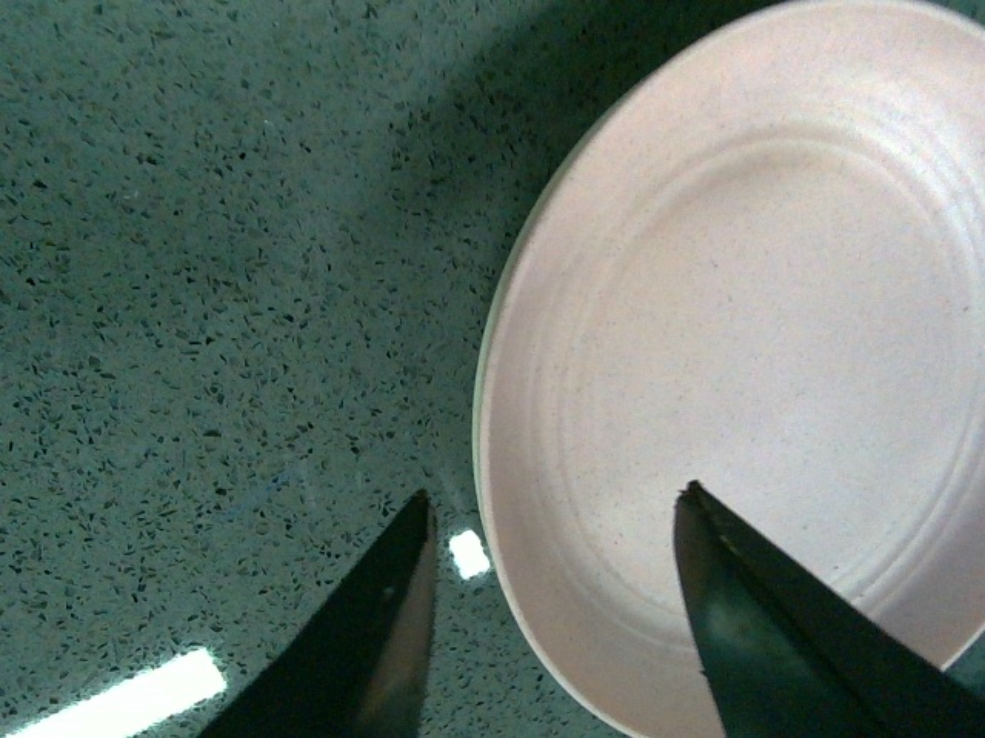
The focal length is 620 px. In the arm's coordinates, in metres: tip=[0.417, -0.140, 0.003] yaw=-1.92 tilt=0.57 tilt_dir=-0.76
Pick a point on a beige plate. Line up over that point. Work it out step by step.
Beige plate: pixel (736, 308)
Going straight down, the gripper lands at: (477, 464)
Error right in the image ≈ 0.088 m
Error up in the image ≈ 0.044 m
Image right, in the arm's axes = (cos(yaw), sin(yaw)) = (cos(-1.92), sin(-1.92)) = (-0.342, -0.940)
Image up, in the arm's axes = (-sin(yaw), cos(yaw)) = (0.940, -0.342)
Move = error right * image right + error up * image up = 0.088 * (-0.342, -0.940) + 0.044 * (0.940, -0.342) = (0.011, -0.098) m
New position = tip + move = (0.417, -0.140) + (0.011, -0.098) = (0.428, -0.238) m
Distance to move = sqrt(0.011^2 + (-0.098)^2) = 0.099 m
Lined up already (within 0.02 m)? 0.099 >= 0.02, so no
